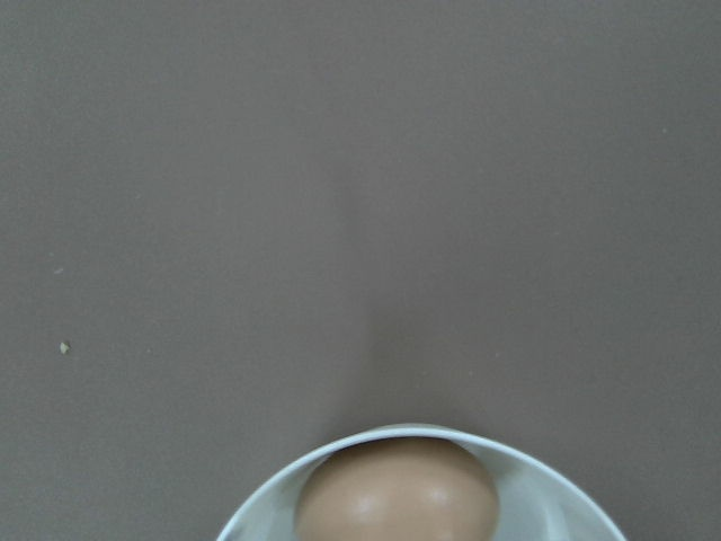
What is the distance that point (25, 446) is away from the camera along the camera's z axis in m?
0.181

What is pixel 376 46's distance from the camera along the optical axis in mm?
176

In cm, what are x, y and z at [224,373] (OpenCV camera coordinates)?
(-4.7, 3.4, 17.9)

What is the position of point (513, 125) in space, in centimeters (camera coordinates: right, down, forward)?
(5.1, -5.0, 17.7)

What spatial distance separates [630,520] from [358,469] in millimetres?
109

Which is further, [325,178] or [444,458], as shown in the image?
[325,178]

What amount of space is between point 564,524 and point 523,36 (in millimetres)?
160

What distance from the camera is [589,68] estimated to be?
177 mm

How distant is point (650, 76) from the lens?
6.96 inches

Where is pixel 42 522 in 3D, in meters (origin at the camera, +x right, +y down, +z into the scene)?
(-0.111, 0.087, 0.181)

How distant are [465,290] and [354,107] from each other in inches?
2.86

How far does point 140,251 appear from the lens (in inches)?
7.04

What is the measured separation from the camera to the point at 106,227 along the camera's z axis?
17.9 centimetres

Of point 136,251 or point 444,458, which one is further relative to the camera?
point 136,251

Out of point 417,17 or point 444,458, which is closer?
point 444,458

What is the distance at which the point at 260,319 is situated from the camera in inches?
7.06

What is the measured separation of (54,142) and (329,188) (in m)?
0.095

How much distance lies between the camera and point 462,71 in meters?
0.177

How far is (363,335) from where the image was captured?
0.179m

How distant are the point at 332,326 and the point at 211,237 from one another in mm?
51
